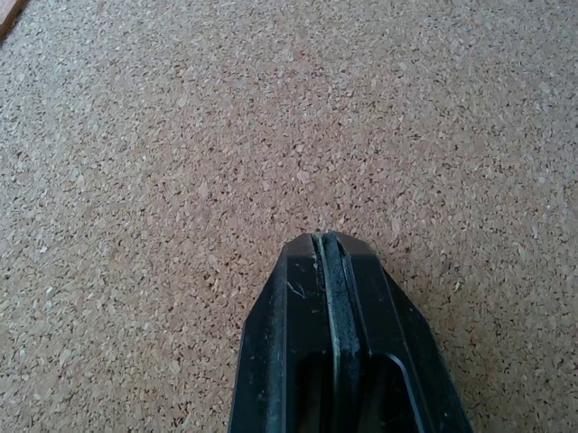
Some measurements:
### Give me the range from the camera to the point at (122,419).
94 millimeters

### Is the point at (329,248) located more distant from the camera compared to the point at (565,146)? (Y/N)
N

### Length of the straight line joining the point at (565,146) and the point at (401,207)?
57 millimeters

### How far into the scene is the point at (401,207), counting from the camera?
109 millimeters

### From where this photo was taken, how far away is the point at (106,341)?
102 millimeters

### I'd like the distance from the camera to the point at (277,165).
118 millimeters

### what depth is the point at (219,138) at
124 millimeters

